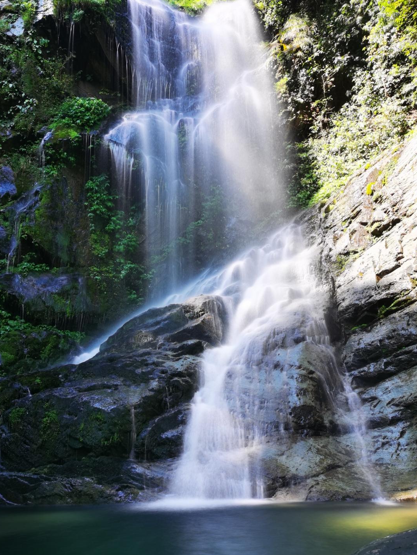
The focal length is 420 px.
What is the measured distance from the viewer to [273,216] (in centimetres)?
1584

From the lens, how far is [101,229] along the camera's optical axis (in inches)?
621

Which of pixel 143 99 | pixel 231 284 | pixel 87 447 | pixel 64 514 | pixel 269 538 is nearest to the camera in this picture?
pixel 269 538

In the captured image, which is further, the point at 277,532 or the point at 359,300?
the point at 359,300

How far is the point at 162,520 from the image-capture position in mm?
5359

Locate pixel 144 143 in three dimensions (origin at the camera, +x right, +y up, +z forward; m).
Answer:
(-2.60, 5.41, 16.74)

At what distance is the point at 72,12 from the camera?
1870 cm

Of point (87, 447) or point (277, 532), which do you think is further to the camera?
point (87, 447)

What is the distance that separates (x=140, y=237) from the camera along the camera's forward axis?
1625 centimetres

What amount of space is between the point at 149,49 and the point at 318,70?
30.8 ft

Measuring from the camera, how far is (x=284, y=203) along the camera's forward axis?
1590 cm

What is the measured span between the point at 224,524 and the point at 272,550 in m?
1.18

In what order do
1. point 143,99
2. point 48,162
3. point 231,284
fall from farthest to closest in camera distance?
1. point 143,99
2. point 48,162
3. point 231,284

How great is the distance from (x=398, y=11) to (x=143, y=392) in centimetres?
1212

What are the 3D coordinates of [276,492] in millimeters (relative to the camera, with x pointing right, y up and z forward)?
(1050, -3326, 6401)

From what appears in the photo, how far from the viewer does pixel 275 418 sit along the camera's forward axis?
7485 mm

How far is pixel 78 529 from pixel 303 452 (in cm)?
366

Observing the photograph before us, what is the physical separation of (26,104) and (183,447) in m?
15.7

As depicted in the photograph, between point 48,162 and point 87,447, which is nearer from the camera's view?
point 87,447

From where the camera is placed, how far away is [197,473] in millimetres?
6943

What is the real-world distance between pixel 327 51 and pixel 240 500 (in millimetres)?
15485

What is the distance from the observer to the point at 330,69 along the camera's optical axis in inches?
607

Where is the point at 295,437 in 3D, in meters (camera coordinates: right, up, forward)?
(1.50, -2.78, 7.20)
